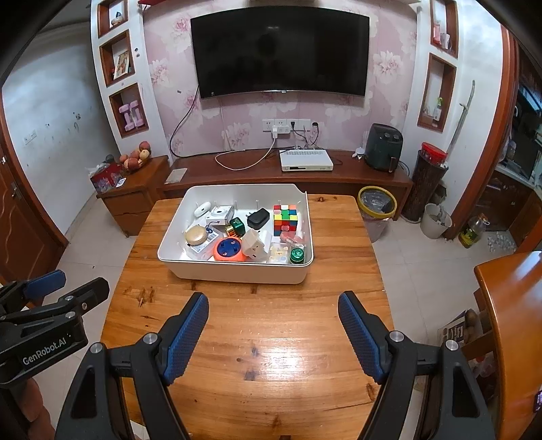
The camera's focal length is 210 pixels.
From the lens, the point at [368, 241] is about 49 cm away.
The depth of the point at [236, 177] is 119 cm.
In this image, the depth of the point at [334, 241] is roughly 49 cm.
